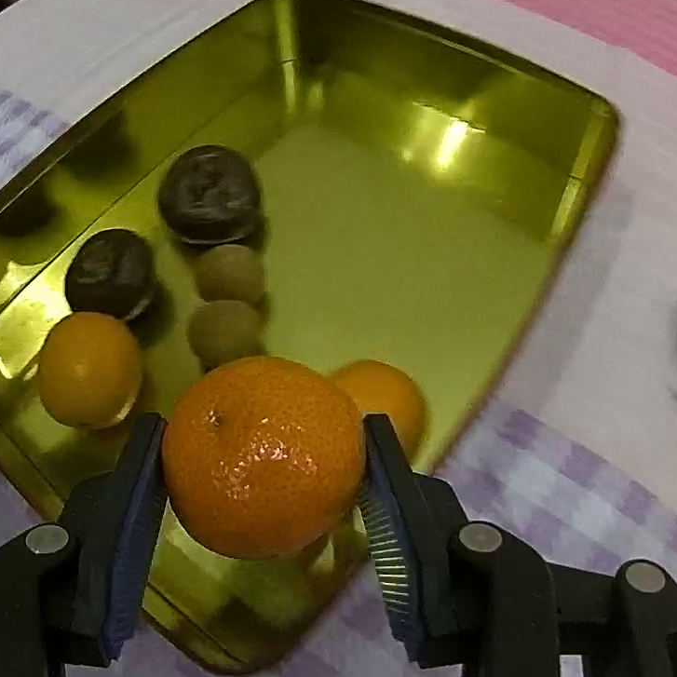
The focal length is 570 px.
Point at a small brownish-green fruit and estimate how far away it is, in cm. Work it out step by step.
Pixel: (224, 329)
Edges: (188, 341), (261, 319)
Apparent size = sqrt((261 - 188)**2 + (341 - 319)**2) = 76 px
Actual size ~ 2.5 cm
Depth = focal length * actual size / apparent size = 570 * 2.5 / 76 = 18.8 cm
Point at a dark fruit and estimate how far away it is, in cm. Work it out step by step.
Pixel: (209, 191)
Edges: (158, 202), (258, 188)
Apparent size = sqrt((258 - 158)**2 + (202 - 188)**2) = 101 px
Actual size ~ 3.9 cm
Depth = focal length * actual size / apparent size = 570 * 3.9 / 101 = 22.0 cm
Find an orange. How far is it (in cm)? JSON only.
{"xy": [261, 451], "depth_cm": 9.4}
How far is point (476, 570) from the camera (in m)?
0.07
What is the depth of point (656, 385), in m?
0.17
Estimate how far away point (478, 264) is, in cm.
20.8
